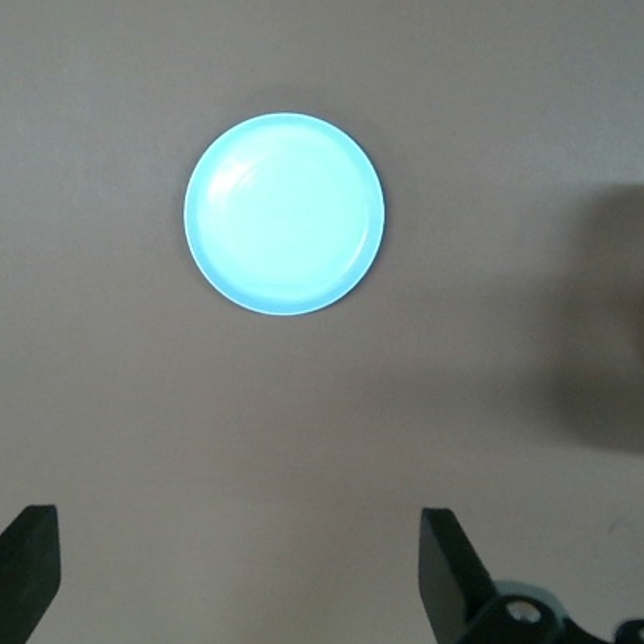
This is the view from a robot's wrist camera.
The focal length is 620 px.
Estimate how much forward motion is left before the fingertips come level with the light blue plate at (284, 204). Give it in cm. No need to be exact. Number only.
43

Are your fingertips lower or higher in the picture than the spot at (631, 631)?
Higher

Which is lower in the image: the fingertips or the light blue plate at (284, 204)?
The fingertips

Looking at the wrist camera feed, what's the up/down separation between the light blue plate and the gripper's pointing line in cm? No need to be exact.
up: 12

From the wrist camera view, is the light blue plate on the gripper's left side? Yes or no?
No

